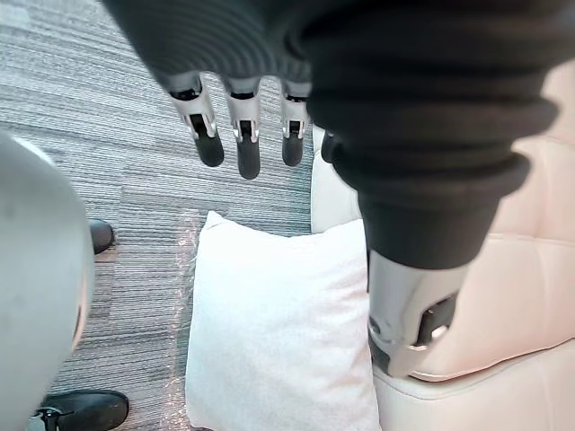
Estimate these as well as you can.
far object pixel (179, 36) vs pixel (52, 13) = Pixel (52, 13).
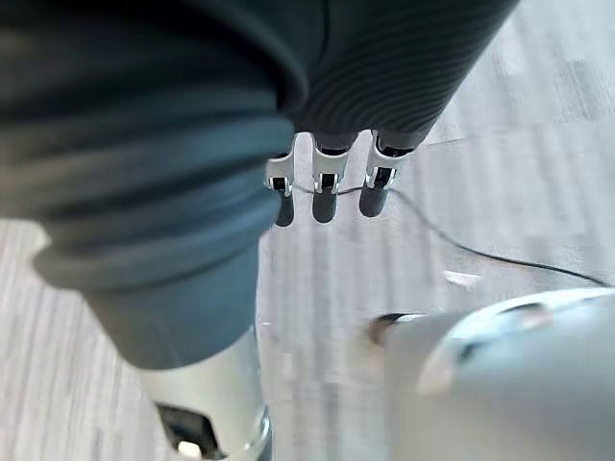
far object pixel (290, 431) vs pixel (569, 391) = Pixel (290, 431).
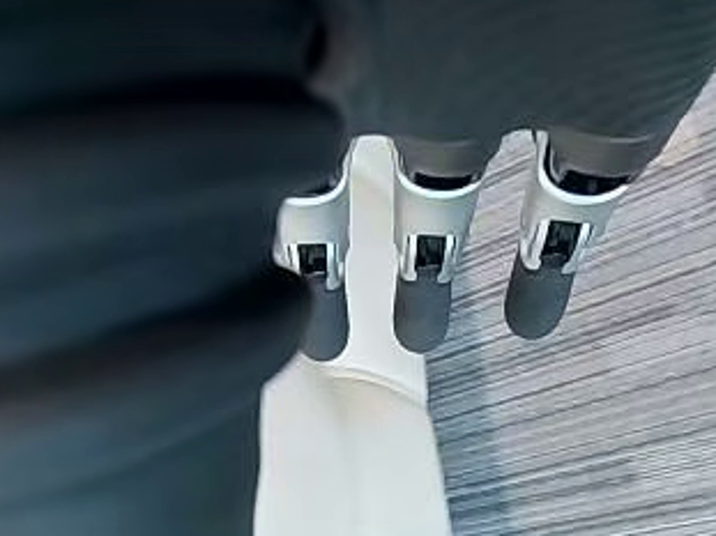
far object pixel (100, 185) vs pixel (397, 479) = Pixel (397, 479).
